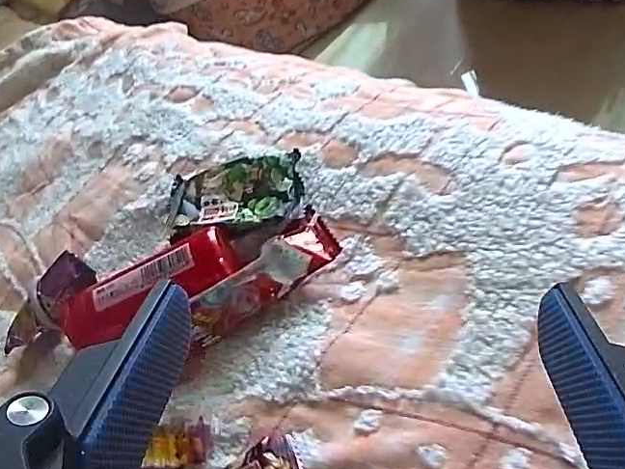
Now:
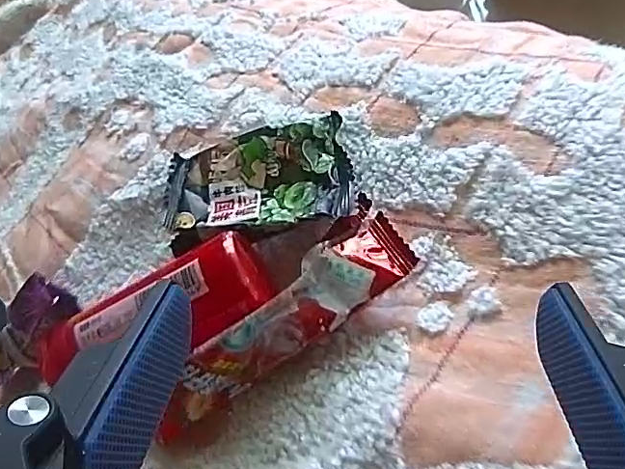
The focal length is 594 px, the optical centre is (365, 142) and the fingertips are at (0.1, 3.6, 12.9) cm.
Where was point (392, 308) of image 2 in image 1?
[324, 285]
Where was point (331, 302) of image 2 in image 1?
[280, 276]
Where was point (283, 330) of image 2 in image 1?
[244, 295]
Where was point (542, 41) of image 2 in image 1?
[460, 102]
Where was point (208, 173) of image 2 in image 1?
[201, 189]
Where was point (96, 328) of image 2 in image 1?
[110, 292]
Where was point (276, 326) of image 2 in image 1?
[239, 291]
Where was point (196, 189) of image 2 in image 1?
[191, 200]
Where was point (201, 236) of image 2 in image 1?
[192, 230]
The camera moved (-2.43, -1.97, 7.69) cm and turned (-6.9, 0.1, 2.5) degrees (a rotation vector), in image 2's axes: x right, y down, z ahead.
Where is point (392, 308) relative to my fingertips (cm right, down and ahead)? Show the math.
In image 1: (324, 285)
Lens distortion: small
Corrected for the turn = (324, 285) rotated by (6.9, -0.1, -2.5) degrees = (328, 213)
Parallax in y = 213 - 308 = -95 px
Pixels from centre = 213 - 142 = 71 px
Depth = (focal length · move down - pixels from centre · move ahead) / parallax = (594 · (-1.97) - 71 · 7.69) / (-95) = (-1170.18 - 545.99) / (-95) = -1716.17 / (-95) = 18.1 cm
Right of the camera ≈ 0.9 cm
Down from the camera ≈ 5.2 cm
Offset = (right, down, depth) - fingertips = (0.9, 5.2, 18.1) - (0.1, 3.6, 12.9) = (0.8, 1.6, 5.2) cm
Between the fingers? no
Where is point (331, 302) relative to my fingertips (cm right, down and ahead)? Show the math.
In image 1: (280, 276)
Lens distortion: small
Corrected for the turn = (280, 276) rotated by (6.9, -0.1, -2.5) degrees = (285, 206)
Parallax in y = 206 - 302 = -96 px
Pixels from centre = 206 - 142 = 64 px
Depth = (focal length · move down - pixels from centre · move ahead) / parallax = (594 · (-1.97) - 64 · 7.69) / (-96) = (-1170.18 - 492.16) / (-96) = -1662.34 / (-96) = 17.3 cm
Right of the camera = (x - centre x) · depth / focal length = (331 - 365) · 17.3 / 594 = -1.0 cm
Down from the camera = (y - centre y) · depth / focal length = (302 - 142) · 17.3 / 594 = 4.7 cm
Offset = (right, down, depth) - fingertips = (-1.0, 4.7, 17.3) - (0.1, 3.6, 12.9) = (-1.1, 1.1, 4.4) cm
Between the fingers? no
